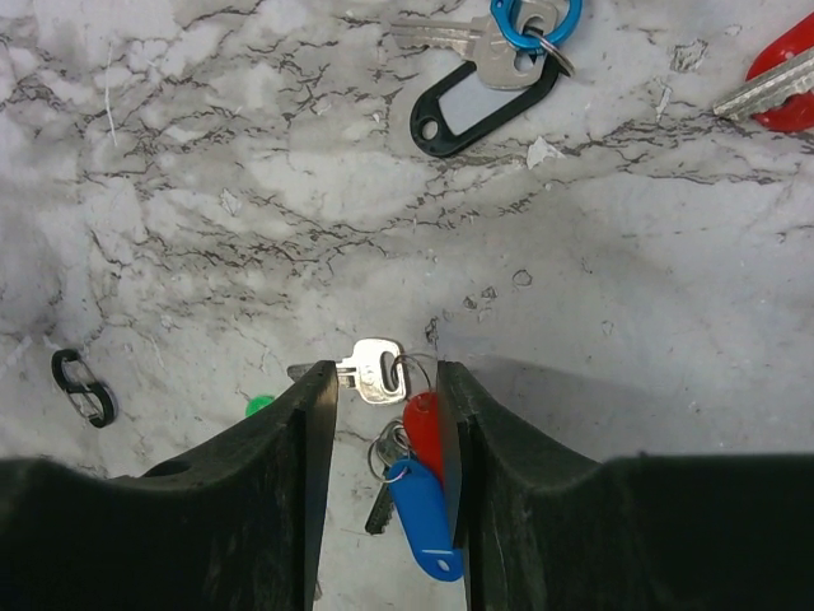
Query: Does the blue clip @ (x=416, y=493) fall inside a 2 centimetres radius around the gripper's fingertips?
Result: Nope
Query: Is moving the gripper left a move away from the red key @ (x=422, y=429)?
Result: Yep
